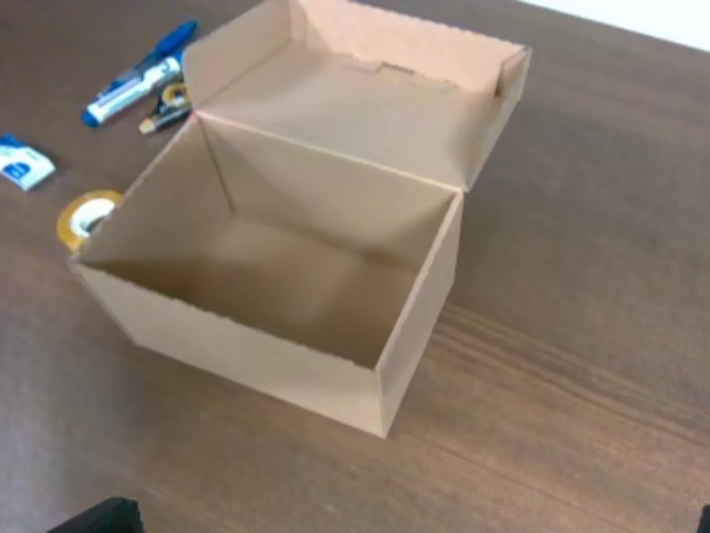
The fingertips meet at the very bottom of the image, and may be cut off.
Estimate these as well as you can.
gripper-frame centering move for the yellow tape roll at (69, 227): 0.27 metres to the left; 0.05 metres down
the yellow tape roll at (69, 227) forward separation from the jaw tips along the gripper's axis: 0.35 metres
